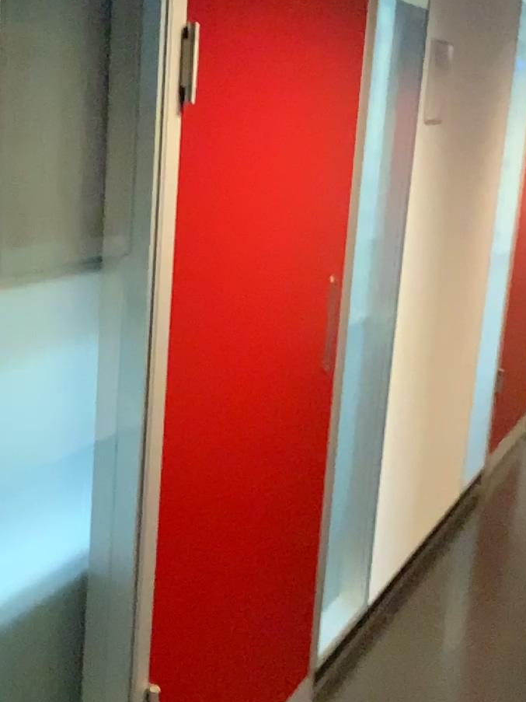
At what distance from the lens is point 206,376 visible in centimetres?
226

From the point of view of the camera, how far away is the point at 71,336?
1980 millimetres

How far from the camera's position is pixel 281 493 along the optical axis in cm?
276

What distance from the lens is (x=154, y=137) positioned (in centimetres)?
193

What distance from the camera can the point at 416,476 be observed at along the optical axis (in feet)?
13.1

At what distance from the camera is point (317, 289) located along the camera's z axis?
2.79m

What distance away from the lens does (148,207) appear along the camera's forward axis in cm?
195

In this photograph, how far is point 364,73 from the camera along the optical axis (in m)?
2.89

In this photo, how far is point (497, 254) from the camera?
4707 mm
